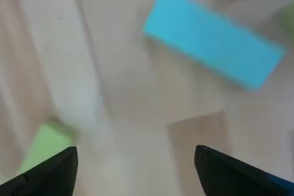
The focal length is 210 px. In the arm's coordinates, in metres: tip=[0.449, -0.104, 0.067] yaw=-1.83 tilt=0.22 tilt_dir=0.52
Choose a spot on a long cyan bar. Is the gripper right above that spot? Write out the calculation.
Long cyan bar: pixel (212, 42)
Spot straight below the gripper: (141, 126)
Gap right in the image ≈ 0.046 m
Gap up in the image ≈ 0.063 m
Image right, in the arm's axes = (cos(yaw), sin(yaw)) = (cos(-1.83), sin(-1.83)) = (-0.256, -0.967)
Image up, in the arm's axes = (-sin(yaw), cos(yaw)) = (0.967, -0.256)
Move = gap right * image right + gap up * image up = 0.046 * (-0.256, -0.967) + 0.063 * (0.967, -0.256) = (0.049, -0.061) m
New position = tip + move = (0.449, -0.104) + (0.049, -0.061) = (0.498, -0.165) m
Distance to move = sqrt(0.049^2 + (-0.061)^2) = 0.078 m
Lined up (within 0.02 m)? 0.078 >= 0.02, so no
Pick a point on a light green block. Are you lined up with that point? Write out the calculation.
Light green block: pixel (42, 146)
Spot straight below the gripper: (141, 126)
Gap right in the image ≈ -0.084 m
Gap up in the image ≈ -0.018 m
Image right, in the arm's axes = (cos(yaw), sin(yaw)) = (cos(-1.83), sin(-1.83)) = (-0.256, -0.967)
Image up, in the arm's axes = (-sin(yaw), cos(yaw)) = (0.967, -0.256)
Move = gap right * image right + gap up * image up = -0.084 * (-0.256, -0.967) + (-0.018) * (0.967, -0.256) = (0.004, 0.086) m
New position = tip + move = (0.449, -0.104) + (0.004, 0.086) = (0.453, -0.018) m
Distance to move = sqrt(0.004^2 + 0.086^2) = 0.086 m
Lined up (within 0.02 m)? 0.086 >= 0.02, so no
